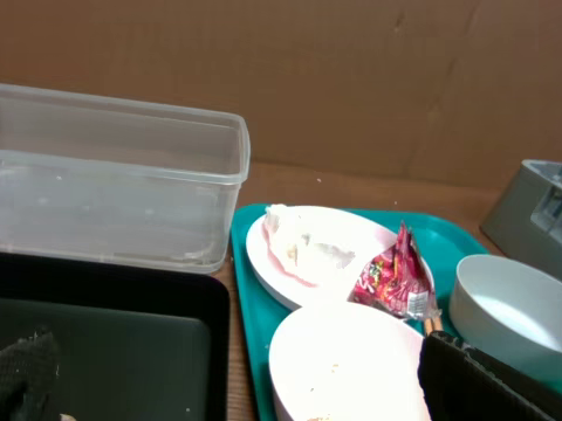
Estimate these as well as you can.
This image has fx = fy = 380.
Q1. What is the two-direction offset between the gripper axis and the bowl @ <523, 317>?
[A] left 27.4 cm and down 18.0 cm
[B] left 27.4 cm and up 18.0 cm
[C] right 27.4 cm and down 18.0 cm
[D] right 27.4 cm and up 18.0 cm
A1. [C]

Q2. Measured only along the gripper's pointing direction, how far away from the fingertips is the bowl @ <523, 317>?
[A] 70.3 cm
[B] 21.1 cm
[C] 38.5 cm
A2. [B]

